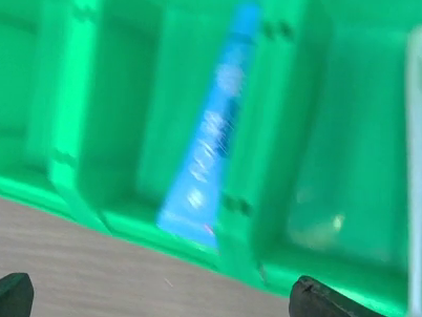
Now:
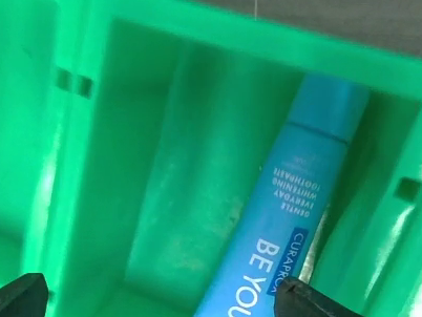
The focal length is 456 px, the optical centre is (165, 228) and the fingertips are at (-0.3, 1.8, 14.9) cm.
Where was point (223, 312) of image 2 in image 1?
[189, 174]
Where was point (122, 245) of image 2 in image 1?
[129, 154]
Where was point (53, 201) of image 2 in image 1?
[67, 106]
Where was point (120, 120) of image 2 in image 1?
[119, 52]
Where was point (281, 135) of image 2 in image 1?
[223, 46]
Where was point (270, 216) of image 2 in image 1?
[213, 96]
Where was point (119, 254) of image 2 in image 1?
[127, 162]
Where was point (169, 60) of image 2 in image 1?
[156, 20]
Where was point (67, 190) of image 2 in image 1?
[76, 95]
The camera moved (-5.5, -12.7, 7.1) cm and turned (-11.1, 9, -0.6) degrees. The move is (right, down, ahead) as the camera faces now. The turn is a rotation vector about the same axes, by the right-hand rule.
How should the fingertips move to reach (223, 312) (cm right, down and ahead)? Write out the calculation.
In image 1: (189, 174)
Lens distortion: small
With the camera's turn undone = (189, 174) rotated by (11.1, -9, 0.6) degrees = (118, 80)
Disparity in y = 80 − 312 = -232 px
Pixels from centre = 80 − 228 = -148 px
Depth = (focal length × move down − pixels from centre × move ahead) / disparity = (456 × (-12.7) − (-148) × 7.1) / (-232) = (-5791.2 − (-1050.8)) / (-232) = -4740.4 / (-232) = 20.4 cm
Right of the camera = (x − centre x) × depth / focal length = (223 − 165) × 20.4 / 456 = 2.6 cm
Down from the camera = (y − centre y) × depth / focal length = (312 − 228) × 20.4 / 456 = 3.8 cm
From the fingertips = (right, down, depth) − fingertips = (2.6, 3.8, 20.4) − (-0.3, 1.8, 14.9) = (2.9, 2.0, 5.5) cm
Is that point where the fingertips would close? no
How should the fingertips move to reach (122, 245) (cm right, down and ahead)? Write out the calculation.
In image 1: (129, 154)
Lens distortion: small
With the camera's turn undone = (129, 154) rotated by (11.1, -9, 0.6) degrees = (53, 55)
Disparity in y = 55 − 245 = -190 px
Pixels from centre = 55 − 228 = -173 px
Depth = (focal length × move down − pixels from centre × move ahead) / disparity = (456 × (-12.7) − (-173) × 7.1) / (-190) = (-5791.2 − (-1228.3)) / (-190) = -4562.9 / (-190) = 24.0 cm
Right of the camera = (x − centre x) × depth / focal length = (122 − 165) × 24.0 / 456 = -2.3 cm
Down from the camera = (y − centre y) × depth / focal length = (245 − 228) × 24.0 / 456 = 0.9 cm
From the fingertips = (right, down, depth) − fingertips = (-2.3, 0.9, 24.0) − (-0.3, 1.8, 14.9) = (-2.0, -0.9, 9.1) cm
Is that point where the fingertips would close? no
